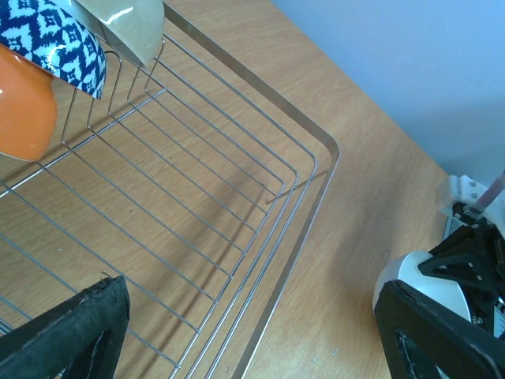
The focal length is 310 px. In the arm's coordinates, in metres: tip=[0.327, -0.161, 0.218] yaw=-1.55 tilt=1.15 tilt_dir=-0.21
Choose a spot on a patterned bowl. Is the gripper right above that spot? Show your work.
Patterned bowl: pixel (37, 29)
Spot straight below the gripper: (138, 367)
Error right in the picture ≈ -0.126 m
Error up in the picture ≈ 0.168 m
Picture right, in the arm's axes = (cos(yaw), sin(yaw)) = (cos(-1.55), sin(-1.55)) = (0.021, -1.000)
Picture up, in the arm's axes = (-sin(yaw), cos(yaw)) = (1.000, 0.021)
Move = error right * picture right + error up * picture up = -0.126 * (0.021, -1.000) + 0.168 * (1.000, 0.021) = (0.165, 0.130) m
Goal = tip + move = (0.327, -0.161) + (0.165, 0.130) = (0.492, -0.031) m
Distance to move = sqrt(0.165^2 + 0.130^2) = 0.210 m
Lined up (within 0.02 m)? 0.210 >= 0.02, so no
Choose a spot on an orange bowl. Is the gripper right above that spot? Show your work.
Orange bowl: pixel (28, 110)
Spot straight below the gripper: (138, 367)
Error right in the picture ≈ -0.119 m
Error up in the picture ≈ 0.131 m
Picture right, in the arm's axes = (cos(yaw), sin(yaw)) = (cos(-1.55), sin(-1.55)) = (0.021, -1.000)
Picture up, in the arm's axes = (-sin(yaw), cos(yaw)) = (1.000, 0.021)
Move = error right * picture right + error up * picture up = -0.119 * (0.021, -1.000) + 0.131 * (1.000, 0.021) = (0.129, 0.122) m
Goal = tip + move = (0.327, -0.161) + (0.129, 0.122) = (0.456, -0.039) m
Distance to move = sqrt(0.129^2 + 0.122^2) = 0.178 m
Lined up (within 0.02 m)? 0.178 >= 0.02, so no
